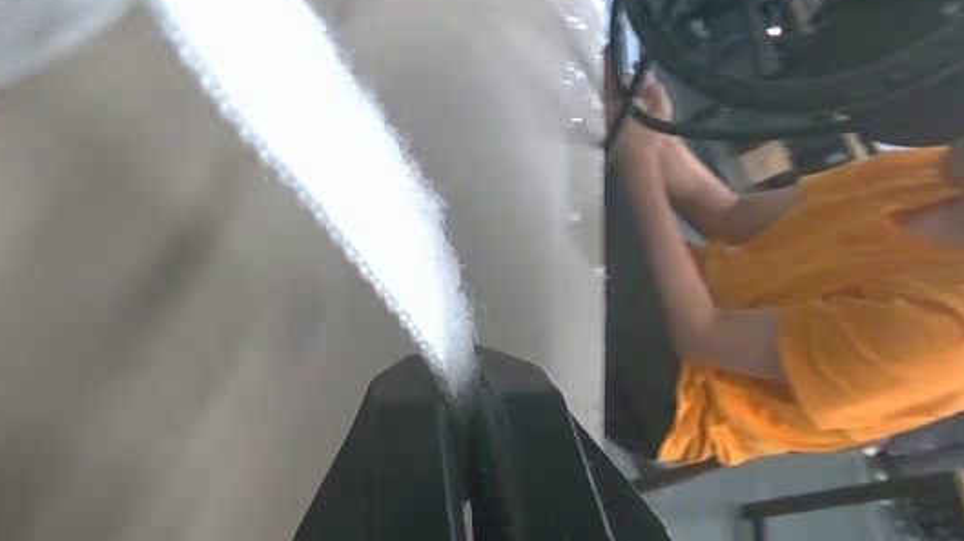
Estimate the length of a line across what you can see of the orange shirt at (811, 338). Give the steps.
Real size ≈ 32.0 cm
Opposite edges: (799, 207), (822, 450)
Size in pixels = sqrt((822 - 799)^2 + (450 - 207)^2) = 244 px
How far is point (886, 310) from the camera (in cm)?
81.0
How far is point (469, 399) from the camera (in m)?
0.083
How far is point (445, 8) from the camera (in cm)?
20.4
